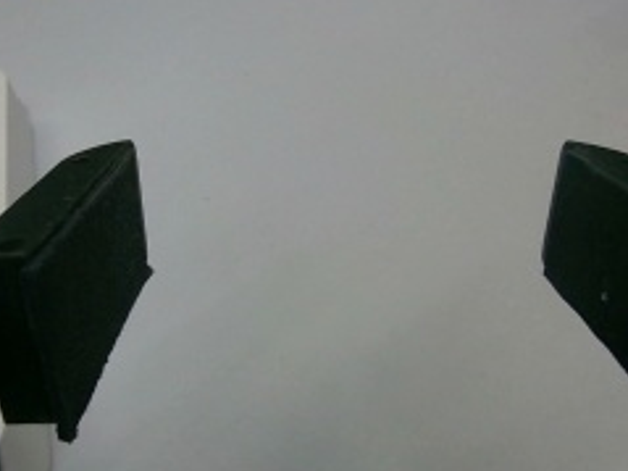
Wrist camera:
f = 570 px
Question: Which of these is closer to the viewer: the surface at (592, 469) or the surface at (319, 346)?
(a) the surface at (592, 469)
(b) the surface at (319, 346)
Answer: a

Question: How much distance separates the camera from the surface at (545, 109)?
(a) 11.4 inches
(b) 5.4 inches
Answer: a

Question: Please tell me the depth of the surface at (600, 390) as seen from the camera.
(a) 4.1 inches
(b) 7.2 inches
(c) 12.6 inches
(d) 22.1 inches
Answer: b

